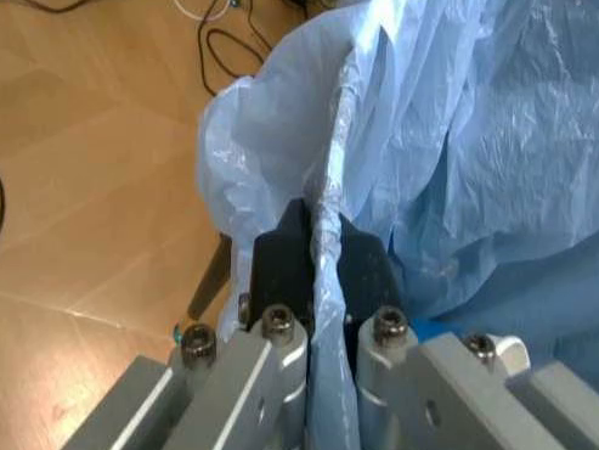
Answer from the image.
Give me the range from the camera to the spot at pixel (71, 207).
a) 180 millimetres
b) 379 millimetres
c) 800 millimetres
d) 1688 millimetres
c
does the camera sit more than 1500 millimetres from the spot at pixel (60, 221)
a) Yes
b) No
b
Tell me the distance from the camera to the spot at pixel (49, 388).
a) 409 millimetres
b) 683 millimetres
b
What's the depth of the spot at pixel (136, 0) in this frame?
a) 1037 millimetres
b) 706 millimetres
a
From where this photo was taken, how far away is the spot at pixel (140, 20)?
a) 2174 millimetres
b) 1020 millimetres
c) 9876 millimetres
d) 4634 millimetres
b
